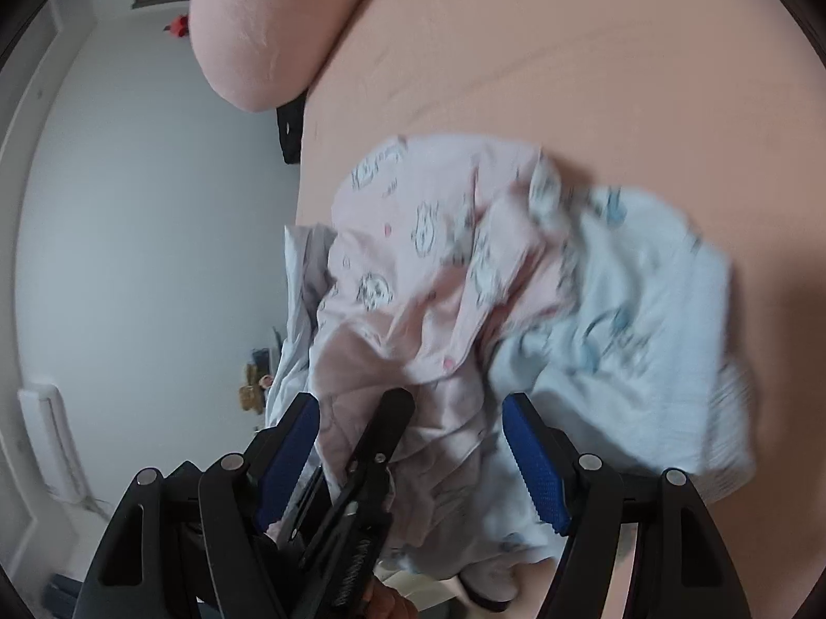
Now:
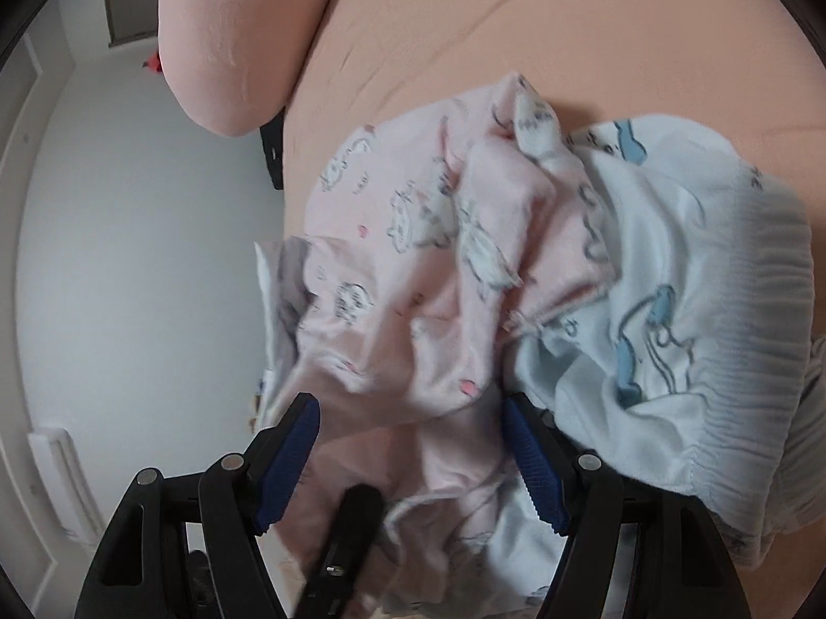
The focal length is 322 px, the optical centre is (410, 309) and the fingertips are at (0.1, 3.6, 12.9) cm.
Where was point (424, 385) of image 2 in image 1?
[421, 357]
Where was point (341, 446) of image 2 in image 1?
[356, 397]
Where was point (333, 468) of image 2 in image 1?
[345, 416]
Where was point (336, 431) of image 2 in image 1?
[355, 384]
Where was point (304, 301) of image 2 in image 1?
[325, 284]
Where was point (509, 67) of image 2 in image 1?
[532, 119]
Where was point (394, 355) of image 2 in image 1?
[407, 333]
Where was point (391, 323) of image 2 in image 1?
[410, 310]
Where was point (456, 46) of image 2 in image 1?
[490, 86]
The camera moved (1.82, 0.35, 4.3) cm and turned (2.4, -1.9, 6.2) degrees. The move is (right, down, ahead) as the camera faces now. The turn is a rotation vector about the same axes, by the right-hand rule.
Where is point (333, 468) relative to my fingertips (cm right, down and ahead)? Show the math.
In image 1: (345, 416)
Lens distortion: too large to triangulate
Depth ≈ 11.8 cm
Right of the camera ≈ -3.2 cm
Down from the camera ≈ 6.5 cm
Offset = (right, down, depth) - fingertips = (-3.2, 6.5, 11.8) - (0.1, 3.6, 12.9) = (-3.3, 2.9, -1.1) cm
Would the fingertips close on that exact spot? no
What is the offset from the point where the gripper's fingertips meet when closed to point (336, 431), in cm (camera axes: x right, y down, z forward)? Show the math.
In image 1: (355, 384)
Lens distortion: too large to triangulate
Depth ≈ 11.7 cm
Right of the camera ≈ -2.9 cm
Down from the camera ≈ 4.8 cm
Offset = (right, down, depth) - fingertips = (-2.9, 4.8, 11.7) - (0.1, 3.6, 12.9) = (-3.0, 1.2, -1.2) cm
Would the fingertips close on that exact spot? maybe
